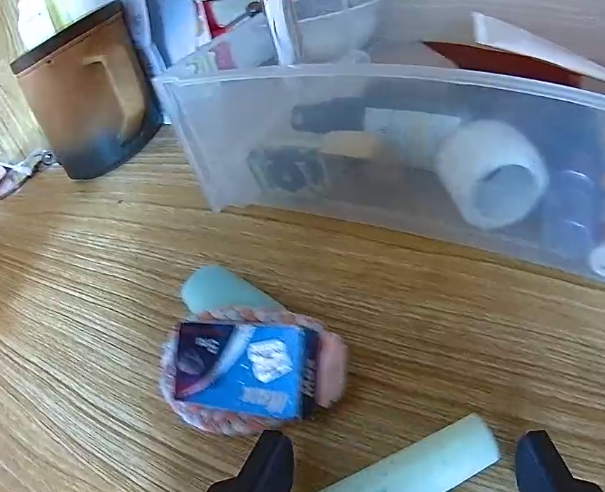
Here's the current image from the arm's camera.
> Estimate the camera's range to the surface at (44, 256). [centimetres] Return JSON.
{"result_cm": 26.6}
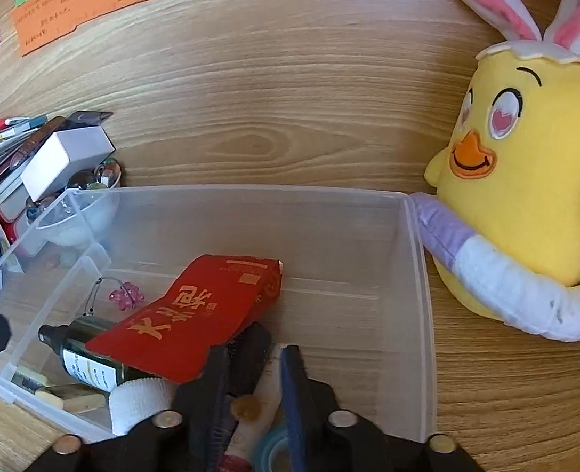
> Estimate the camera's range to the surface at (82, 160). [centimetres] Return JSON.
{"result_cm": 25.5}
